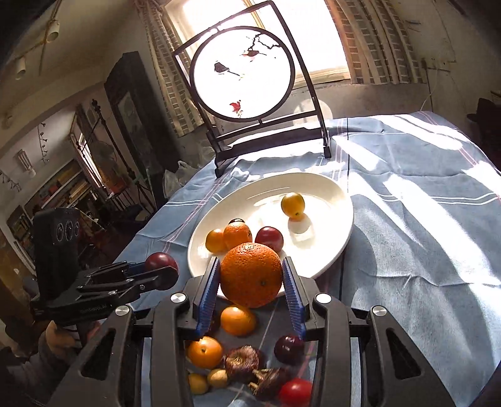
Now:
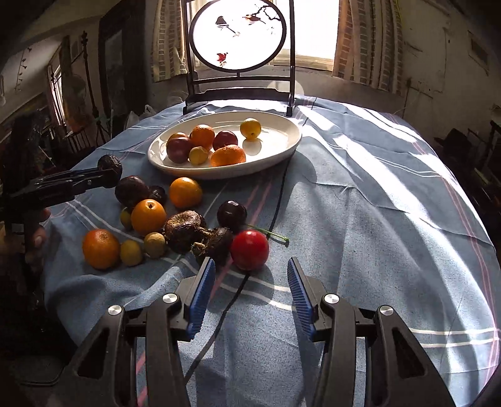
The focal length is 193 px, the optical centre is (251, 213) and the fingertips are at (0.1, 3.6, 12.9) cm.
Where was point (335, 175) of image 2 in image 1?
[397, 260]
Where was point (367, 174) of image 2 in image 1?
[428, 235]
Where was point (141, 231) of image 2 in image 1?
[202, 366]
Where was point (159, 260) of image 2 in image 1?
[225, 389]
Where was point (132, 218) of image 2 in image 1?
[190, 358]
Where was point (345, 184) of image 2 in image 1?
[408, 273]
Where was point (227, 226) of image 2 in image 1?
[284, 362]
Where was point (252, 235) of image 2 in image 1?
[299, 384]
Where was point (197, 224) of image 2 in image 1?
[255, 366]
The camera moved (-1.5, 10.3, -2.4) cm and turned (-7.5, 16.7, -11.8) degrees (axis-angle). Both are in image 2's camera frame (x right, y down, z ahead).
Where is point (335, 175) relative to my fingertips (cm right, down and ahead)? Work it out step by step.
In image 1: (397, 260)
Lens distortion: too large to triangulate
Depth ≈ 23.6 cm
Right of the camera ≈ 11.2 cm
Down from the camera ≈ -5.0 cm
From the fingertips = (right, down, depth) − fingertips = (11.2, -5.0, 23.6) − (0.1, 3.6, 12.9) = (11.1, -8.6, 10.7) cm
Between the fingers? no
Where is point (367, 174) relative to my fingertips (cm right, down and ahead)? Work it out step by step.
In image 1: (428, 235)
Lens distortion: too large to triangulate
Depth ≈ 25.6 cm
Right of the camera ≈ 17.9 cm
Down from the camera ≈ -6.0 cm
From the fingertips = (right, down, depth) − fingertips = (17.9, -6.0, 25.6) − (0.1, 3.6, 12.9) = (17.8, -9.6, 12.7) cm
Between the fingers? no
